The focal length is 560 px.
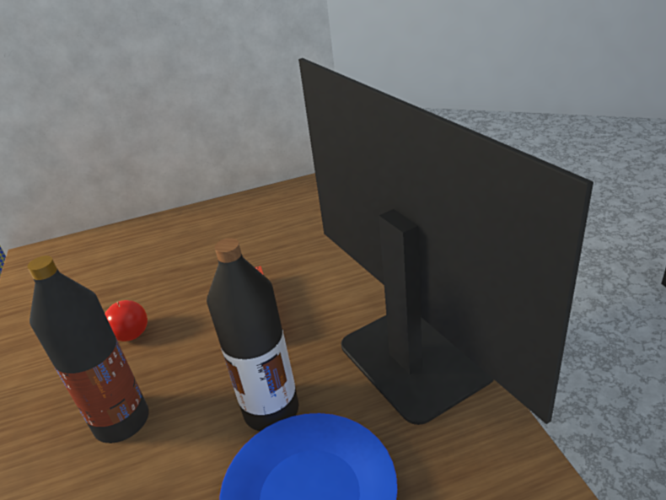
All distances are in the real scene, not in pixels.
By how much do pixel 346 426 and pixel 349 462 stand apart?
5.1 cm

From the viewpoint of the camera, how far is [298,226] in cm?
129.3

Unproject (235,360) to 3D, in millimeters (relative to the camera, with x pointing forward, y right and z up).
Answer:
(758, -131, -148)

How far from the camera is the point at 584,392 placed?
1900mm

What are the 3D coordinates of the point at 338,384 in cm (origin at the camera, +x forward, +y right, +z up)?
(89.9, 0.9, -21.5)

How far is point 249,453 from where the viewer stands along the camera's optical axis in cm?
79.2

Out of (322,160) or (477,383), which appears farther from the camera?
(322,160)

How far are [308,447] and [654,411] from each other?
1.485 metres

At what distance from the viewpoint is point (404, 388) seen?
0.866 m

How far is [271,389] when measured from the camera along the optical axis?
79.2cm

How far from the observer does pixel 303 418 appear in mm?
827

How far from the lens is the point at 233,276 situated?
0.700 m

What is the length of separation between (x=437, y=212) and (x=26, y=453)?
0.712 metres

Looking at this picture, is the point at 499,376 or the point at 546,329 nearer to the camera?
the point at 546,329

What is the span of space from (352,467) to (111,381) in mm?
360

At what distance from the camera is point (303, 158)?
1465 mm

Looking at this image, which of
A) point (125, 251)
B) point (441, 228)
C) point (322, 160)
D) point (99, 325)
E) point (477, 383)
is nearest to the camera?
point (441, 228)
